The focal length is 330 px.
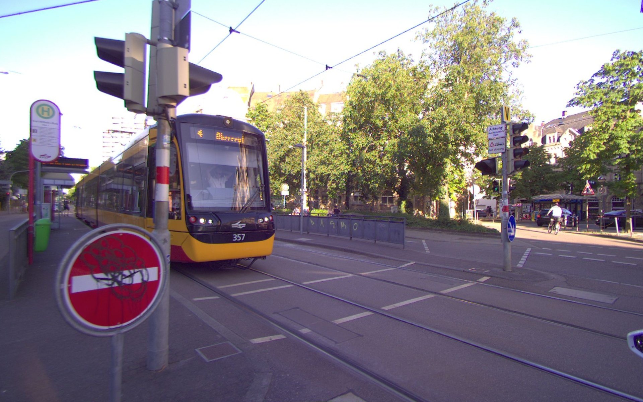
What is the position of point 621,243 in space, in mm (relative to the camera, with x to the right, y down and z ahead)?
(12801, 1651, 14198)

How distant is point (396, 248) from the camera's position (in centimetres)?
1008

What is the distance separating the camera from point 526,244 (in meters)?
12.8

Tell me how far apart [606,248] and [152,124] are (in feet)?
50.6

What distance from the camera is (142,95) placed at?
2.42 m

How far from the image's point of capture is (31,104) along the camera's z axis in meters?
7.37

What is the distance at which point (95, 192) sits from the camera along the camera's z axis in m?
16.4

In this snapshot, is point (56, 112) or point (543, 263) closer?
point (56, 112)

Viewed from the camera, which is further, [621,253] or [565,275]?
[621,253]

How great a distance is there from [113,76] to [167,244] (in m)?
5.02

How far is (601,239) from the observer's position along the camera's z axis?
15.9 meters

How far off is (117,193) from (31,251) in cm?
282

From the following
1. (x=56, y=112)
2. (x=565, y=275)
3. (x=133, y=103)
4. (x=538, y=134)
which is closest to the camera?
(x=133, y=103)

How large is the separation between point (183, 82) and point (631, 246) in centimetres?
1738

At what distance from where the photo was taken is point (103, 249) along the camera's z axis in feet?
26.8

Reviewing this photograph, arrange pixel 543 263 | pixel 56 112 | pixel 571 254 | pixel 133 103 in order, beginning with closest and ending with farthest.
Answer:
pixel 133 103
pixel 56 112
pixel 543 263
pixel 571 254

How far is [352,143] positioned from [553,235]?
40.3 feet

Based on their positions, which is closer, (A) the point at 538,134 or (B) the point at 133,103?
(B) the point at 133,103

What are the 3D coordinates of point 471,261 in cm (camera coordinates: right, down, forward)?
(371, 139, 826)

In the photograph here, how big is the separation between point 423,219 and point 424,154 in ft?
13.4

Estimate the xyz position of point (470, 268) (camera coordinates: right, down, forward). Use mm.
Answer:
(3359, 1423, 7554)

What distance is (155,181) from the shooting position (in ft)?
9.40

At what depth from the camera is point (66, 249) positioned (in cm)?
839
